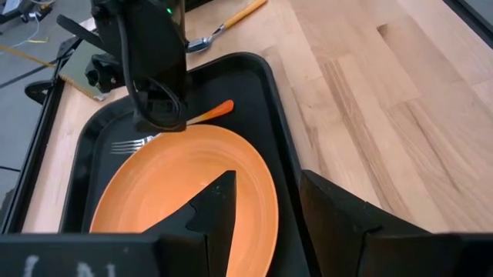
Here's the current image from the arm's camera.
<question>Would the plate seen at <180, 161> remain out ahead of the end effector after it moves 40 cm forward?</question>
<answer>no</answer>
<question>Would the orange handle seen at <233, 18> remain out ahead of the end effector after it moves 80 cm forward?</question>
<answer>no</answer>
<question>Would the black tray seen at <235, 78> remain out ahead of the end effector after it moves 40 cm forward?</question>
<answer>no</answer>
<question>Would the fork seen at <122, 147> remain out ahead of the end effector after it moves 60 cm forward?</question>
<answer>no</answer>
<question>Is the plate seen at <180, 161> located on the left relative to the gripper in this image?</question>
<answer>yes</answer>
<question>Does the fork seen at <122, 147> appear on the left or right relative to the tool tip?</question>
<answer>left</answer>
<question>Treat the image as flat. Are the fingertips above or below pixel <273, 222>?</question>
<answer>above</answer>
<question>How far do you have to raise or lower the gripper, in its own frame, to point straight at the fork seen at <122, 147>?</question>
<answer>9.6 cm down</answer>
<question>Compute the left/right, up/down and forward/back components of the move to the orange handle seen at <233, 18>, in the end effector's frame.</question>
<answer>3.9 cm to the left, then 11.0 cm up, then 40.8 cm forward</answer>
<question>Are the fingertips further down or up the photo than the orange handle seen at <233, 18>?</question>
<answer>down</answer>
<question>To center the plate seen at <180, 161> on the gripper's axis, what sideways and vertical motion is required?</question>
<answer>10.6 cm to the left, then 9.1 cm down</answer>
